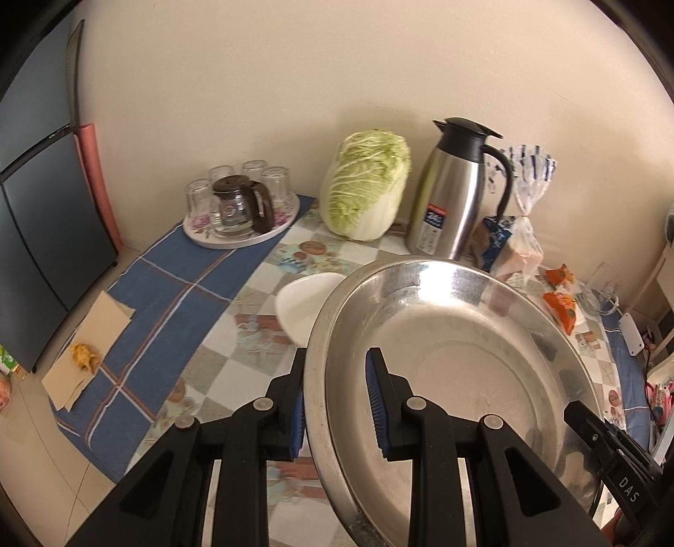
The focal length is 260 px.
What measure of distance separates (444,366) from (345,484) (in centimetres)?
11.9

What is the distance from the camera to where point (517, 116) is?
324 mm

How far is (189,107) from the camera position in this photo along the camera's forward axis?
19.96 inches

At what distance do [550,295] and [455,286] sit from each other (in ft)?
1.285

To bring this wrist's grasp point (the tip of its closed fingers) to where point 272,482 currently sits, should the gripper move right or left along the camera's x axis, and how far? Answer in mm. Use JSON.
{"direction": "left", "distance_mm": 66}

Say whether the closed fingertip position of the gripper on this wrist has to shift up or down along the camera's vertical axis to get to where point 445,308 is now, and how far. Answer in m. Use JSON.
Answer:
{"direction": "up", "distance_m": 0.020}

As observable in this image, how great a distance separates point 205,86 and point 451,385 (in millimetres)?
795

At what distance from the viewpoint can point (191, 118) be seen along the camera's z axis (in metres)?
0.534

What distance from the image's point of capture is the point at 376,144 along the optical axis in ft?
1.189

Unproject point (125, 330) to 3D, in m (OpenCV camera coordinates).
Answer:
(-0.340, 0.068, 0.311)

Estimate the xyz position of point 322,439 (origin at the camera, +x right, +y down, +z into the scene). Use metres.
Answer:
(-0.005, 0.052, 0.078)

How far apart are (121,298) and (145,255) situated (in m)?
0.121

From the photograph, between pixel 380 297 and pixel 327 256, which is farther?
pixel 327 256

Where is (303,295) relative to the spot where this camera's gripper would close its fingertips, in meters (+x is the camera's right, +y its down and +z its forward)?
(-0.043, -0.027, 0.207)

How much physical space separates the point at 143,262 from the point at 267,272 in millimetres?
282

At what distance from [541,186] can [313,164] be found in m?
0.487

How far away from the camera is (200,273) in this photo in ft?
1.345

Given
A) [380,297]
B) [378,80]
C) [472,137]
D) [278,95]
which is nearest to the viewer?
[380,297]

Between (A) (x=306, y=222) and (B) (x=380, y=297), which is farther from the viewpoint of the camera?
(A) (x=306, y=222)

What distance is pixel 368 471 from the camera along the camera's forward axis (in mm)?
105

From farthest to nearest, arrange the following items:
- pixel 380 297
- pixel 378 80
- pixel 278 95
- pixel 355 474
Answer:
pixel 278 95, pixel 378 80, pixel 380 297, pixel 355 474

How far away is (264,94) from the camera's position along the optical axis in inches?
17.96

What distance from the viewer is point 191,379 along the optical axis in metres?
0.279

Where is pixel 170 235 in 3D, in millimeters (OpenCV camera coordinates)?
(-372, -120, 487)

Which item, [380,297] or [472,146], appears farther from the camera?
[472,146]

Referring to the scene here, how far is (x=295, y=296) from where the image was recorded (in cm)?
33.2

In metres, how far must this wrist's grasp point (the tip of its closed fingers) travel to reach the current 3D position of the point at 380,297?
0.053
